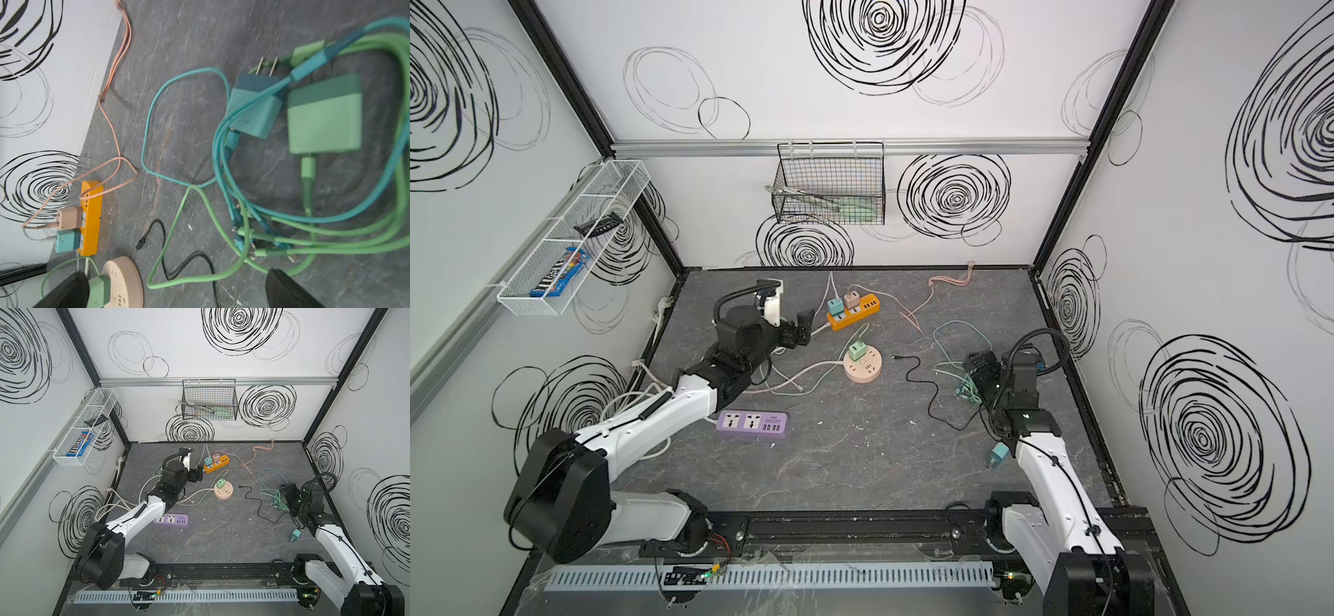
How far am I from the green charger at x=324, y=119, measured at the fingertips?
(1) 13.4 centimetres
(2) 24.0 centimetres
(3) 7.4 centimetres
=> (1) 13.4 centimetres
Need to align with the teal charger at x=256, y=109: what's my horizontal and vertical correction?
(1) left 7.0 centimetres, then down 5.7 centimetres
(2) right 7.0 centimetres, then down 5.7 centimetres
(3) right 7.0 centimetres, then up 5.7 centimetres
(4) left 7.0 centimetres, then up 5.7 centimetres
=> (3) right 7.0 centimetres, then up 5.7 centimetres
In the direction the gripper is pointing, how far off is the teal charger at x=256, y=109?
(1) 5.6 centimetres
(2) 10.4 centimetres
=> (2) 10.4 centimetres
